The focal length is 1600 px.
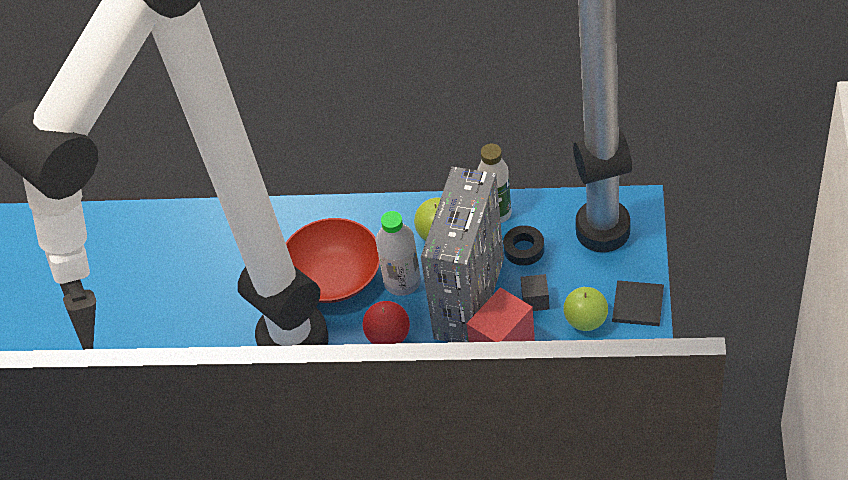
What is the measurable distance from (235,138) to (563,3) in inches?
76.91

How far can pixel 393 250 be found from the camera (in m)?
2.279

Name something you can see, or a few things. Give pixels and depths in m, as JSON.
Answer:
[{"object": "cube", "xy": [535, 291], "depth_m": 2.300}, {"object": "box", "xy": [462, 252], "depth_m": 2.148}]

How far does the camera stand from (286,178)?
349.7 centimetres

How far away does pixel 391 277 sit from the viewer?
2330 mm

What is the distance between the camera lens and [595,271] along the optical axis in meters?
2.357

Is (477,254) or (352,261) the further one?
(352,261)

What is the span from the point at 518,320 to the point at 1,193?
67.84 inches

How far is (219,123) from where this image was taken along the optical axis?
1.882 meters

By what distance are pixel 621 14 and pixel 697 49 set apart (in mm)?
205

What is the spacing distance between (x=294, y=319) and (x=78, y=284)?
429 millimetres

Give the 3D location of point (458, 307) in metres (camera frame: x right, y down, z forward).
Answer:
(0.048, 0.094, 2.225)

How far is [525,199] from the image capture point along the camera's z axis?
2451mm

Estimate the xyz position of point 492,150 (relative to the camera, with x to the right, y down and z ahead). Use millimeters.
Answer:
(100, -131, 2328)

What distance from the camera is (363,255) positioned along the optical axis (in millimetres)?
2400

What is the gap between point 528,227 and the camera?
2.394m

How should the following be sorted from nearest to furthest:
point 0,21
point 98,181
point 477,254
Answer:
point 477,254 < point 98,181 < point 0,21

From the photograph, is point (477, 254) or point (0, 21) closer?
point (477, 254)
